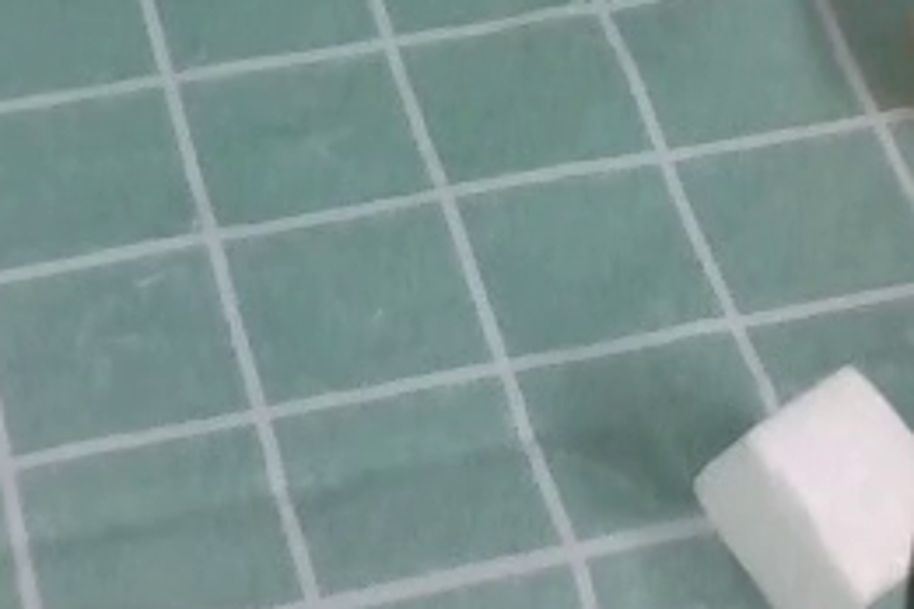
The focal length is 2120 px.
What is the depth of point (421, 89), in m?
0.45
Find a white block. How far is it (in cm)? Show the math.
Position in the image: (814, 502)
Endpoints: (771, 421), (891, 589)
Size in pixels = √((891 − 771)² + (589 − 421)²) = 206 px
Real size ≈ 3.3 cm
Depth = focal length × real size / size in pixels = 2120 × 3.3 / 206 = 34.0 cm
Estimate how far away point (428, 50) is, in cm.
45.1
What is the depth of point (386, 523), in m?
0.39
